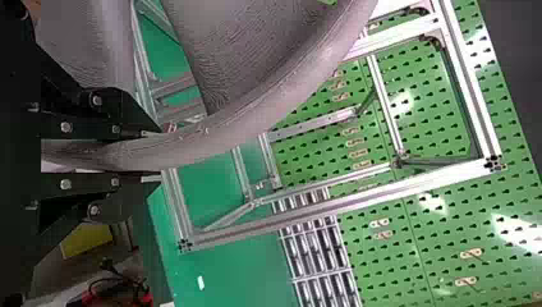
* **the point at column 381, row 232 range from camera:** 113.2 centimeters
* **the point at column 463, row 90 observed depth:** 33.4 centimeters
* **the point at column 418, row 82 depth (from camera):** 112.1 centimeters
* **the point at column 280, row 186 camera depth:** 118.6 centimeters
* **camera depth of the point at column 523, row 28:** 108.5 centimeters
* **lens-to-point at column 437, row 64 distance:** 110.9 centimeters
